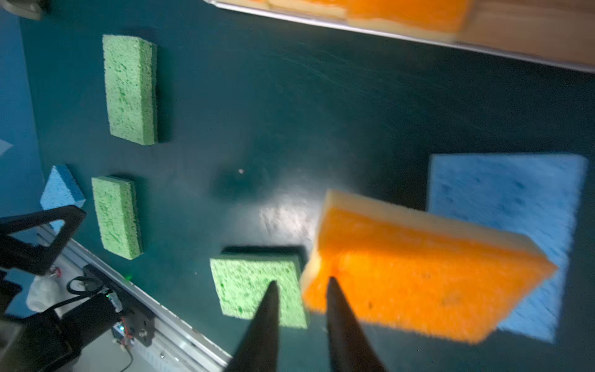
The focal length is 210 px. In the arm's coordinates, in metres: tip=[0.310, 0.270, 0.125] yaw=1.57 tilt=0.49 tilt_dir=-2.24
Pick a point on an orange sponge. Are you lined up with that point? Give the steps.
Orange sponge: pixel (432, 275)
Spot straight below the gripper: (343, 208)
Offset right in the picture ≈ 0.058 m
Offset up in the picture ≈ 0.004 m
Picture right, in the arm's axes = (cos(yaw), sin(yaw)) = (cos(1.57), sin(1.57)) = (0.001, 1.000)
Picture up, in the arm's axes = (-sin(yaw), cos(yaw)) = (-1.000, 0.001)
Move = offset right × picture right + offset up × picture up = 0.058 × (0.001, 1.000) + 0.004 × (-1.000, 0.001) = (-0.004, 0.058) m
New position = tip + move = (0.310, 0.270) + (-0.004, 0.058) = (0.306, 0.328) m
Length of the move = √((-0.004)² + 0.058²) = 0.058 m
Lined up (within 0.02 m)? 0.058 ≥ 0.02, so no
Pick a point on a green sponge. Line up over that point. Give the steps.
Green sponge: pixel (129, 53)
Spot straight below the gripper: (343, 208)
Offset right in the picture ≈ -0.252 m
Offset up in the picture ≈ 0.151 m
Picture right, in the arm's axes = (cos(yaw), sin(yaw)) = (cos(1.57), sin(1.57)) = (0.001, 1.000)
Picture up, in the arm's axes = (-sin(yaw), cos(yaw)) = (-1.000, 0.001)
Move = offset right × picture right + offset up × picture up = -0.252 × (0.001, 1.000) + 0.151 × (-1.000, 0.001) = (-0.151, -0.252) m
New position = tip + move = (0.310, 0.270) + (-0.151, -0.252) = (0.159, 0.018) m
Length of the move = √((-0.151)² + (-0.252)²) = 0.294 m
Already lined up (within 0.02 m)? 0.294 ≥ 0.02, so no
